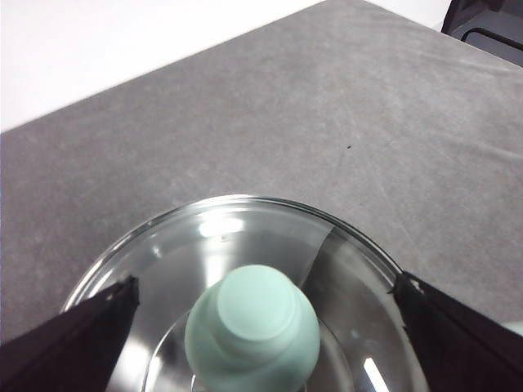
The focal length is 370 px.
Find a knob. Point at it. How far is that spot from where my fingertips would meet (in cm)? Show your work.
Where the fingertips would meet: pixel (270, 285), depth ≈ 12.3 cm
Knob: pixel (253, 331), depth ≈ 11.8 cm
Ahead = object depth - fingertip depth = 11.8 - 12.3 = -0.5 cm
Right of the fingertips ≈ -0.5 cm
Down from the fingertips ≈ 1.3 cm
Distance = √(ahead² + right² + down²) = √((-0.5)² + (-0.5)² + 1.3²) = 1.5 cm
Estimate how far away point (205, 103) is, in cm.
48.4
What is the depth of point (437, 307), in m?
0.094
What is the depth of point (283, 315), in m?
0.124
